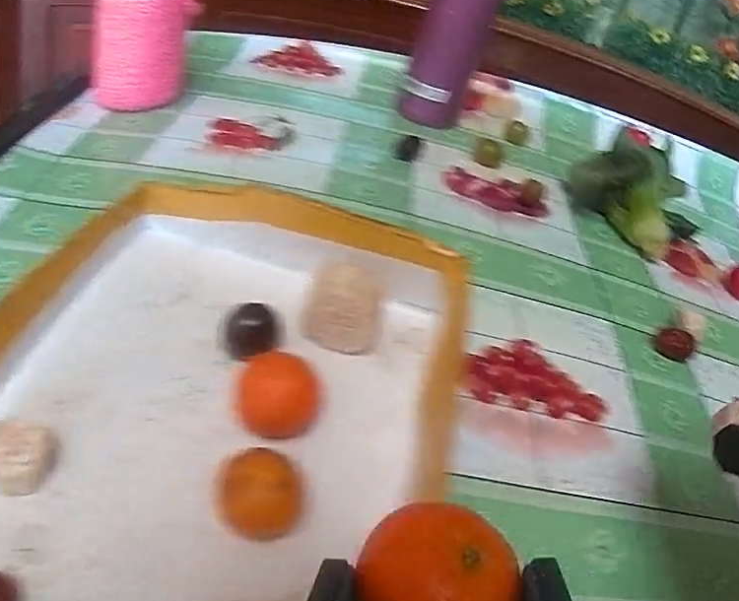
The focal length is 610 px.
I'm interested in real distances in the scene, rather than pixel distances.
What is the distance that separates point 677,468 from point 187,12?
1.531ft

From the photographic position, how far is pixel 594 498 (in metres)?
0.255

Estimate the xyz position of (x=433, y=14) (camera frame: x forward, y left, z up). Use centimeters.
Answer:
(49.2, -4.9, 25.6)

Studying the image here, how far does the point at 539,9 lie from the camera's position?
1211 mm

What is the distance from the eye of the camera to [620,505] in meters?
0.255

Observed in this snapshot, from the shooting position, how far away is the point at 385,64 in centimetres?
61.4

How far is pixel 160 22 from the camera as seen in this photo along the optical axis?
41.4 cm

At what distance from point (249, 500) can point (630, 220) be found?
1.274 feet

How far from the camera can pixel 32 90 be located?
1.274 metres

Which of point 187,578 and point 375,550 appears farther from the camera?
point 187,578

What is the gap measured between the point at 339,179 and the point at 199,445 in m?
0.244

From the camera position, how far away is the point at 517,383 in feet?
0.992

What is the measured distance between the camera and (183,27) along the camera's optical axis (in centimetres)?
43.6

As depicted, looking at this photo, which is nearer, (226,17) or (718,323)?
(718,323)

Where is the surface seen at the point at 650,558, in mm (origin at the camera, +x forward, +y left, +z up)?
(234, -127, -113)

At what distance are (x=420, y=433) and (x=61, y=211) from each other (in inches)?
10.13

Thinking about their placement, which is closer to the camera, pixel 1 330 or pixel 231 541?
pixel 231 541
